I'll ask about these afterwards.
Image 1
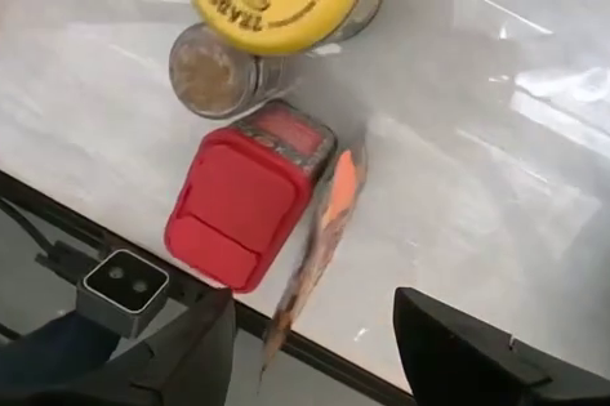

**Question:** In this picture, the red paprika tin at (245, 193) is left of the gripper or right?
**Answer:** Looks like left.

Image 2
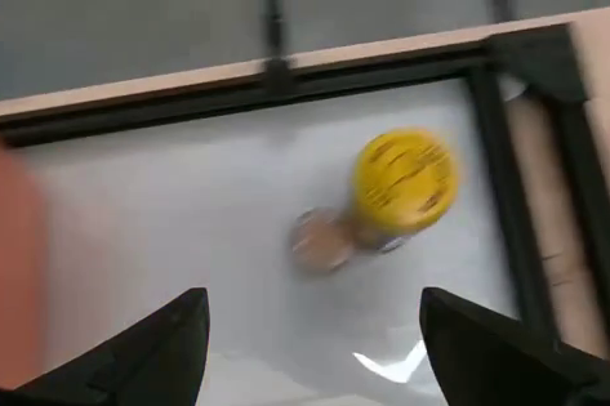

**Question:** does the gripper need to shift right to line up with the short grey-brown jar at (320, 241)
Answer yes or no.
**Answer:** Yes.

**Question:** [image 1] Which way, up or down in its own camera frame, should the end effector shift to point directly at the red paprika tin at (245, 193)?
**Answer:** Up in the wrist-cam view.

